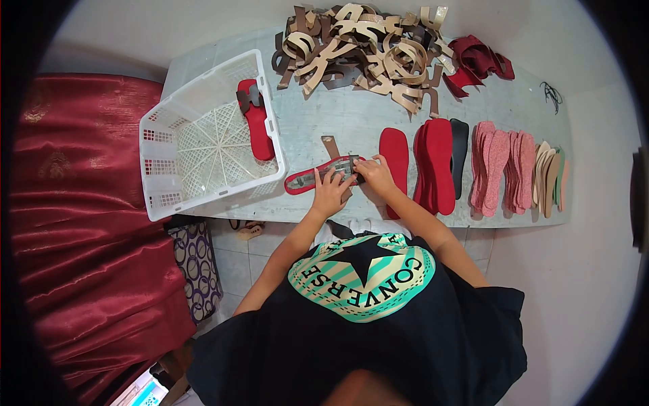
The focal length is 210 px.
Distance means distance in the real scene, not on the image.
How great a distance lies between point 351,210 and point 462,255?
1.091ft

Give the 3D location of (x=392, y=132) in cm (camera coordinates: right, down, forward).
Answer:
(17.0, -18.5, 52.9)

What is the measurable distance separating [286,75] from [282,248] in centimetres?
50.3

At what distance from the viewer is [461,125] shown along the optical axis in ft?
1.629

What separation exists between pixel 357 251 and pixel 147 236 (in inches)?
37.67

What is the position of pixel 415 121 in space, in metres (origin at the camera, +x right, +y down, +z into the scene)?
(0.252, -0.232, 0.542)

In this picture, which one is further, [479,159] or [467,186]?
[467,186]

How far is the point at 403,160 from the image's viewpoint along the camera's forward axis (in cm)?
53.6

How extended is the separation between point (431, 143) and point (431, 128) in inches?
1.69

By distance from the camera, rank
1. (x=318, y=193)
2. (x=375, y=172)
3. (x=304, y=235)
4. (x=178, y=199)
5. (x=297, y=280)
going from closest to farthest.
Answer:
(x=297, y=280), (x=304, y=235), (x=375, y=172), (x=318, y=193), (x=178, y=199)

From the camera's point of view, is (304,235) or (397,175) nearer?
(304,235)

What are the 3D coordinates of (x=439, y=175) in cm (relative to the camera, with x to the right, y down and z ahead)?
(26.9, -6.2, 45.6)

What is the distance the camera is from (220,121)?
57.2 cm

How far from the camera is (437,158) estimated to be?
459 mm

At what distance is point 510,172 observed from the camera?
490 millimetres

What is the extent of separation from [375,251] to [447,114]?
1.721 feet

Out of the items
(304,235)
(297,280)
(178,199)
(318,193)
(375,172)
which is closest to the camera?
(297,280)

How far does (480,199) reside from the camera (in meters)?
0.510

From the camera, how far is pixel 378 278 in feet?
0.735

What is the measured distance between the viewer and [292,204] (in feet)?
1.890

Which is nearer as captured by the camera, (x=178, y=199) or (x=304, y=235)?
(x=304, y=235)

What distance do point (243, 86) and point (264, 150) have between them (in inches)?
7.95

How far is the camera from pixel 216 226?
138.9 cm
